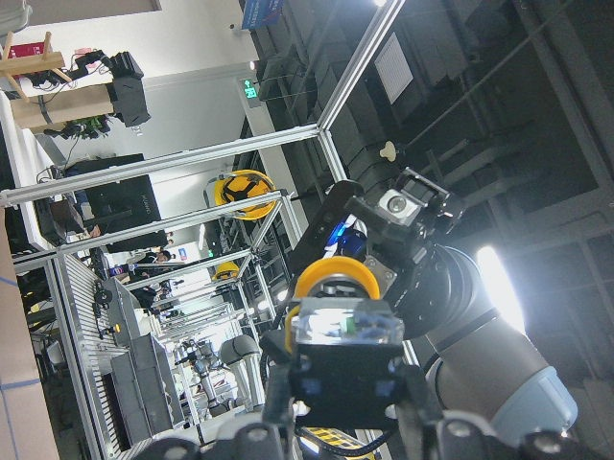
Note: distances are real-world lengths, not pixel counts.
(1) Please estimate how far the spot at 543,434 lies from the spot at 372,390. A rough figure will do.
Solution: 52 millimeters
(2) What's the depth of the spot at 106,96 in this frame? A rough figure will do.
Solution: 2052 millimeters
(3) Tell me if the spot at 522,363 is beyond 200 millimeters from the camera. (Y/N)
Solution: Y
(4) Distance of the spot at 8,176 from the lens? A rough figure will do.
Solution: 1736 millimeters
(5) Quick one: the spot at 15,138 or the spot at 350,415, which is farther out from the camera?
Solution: the spot at 15,138
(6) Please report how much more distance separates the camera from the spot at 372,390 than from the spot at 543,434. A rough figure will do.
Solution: 38 millimeters
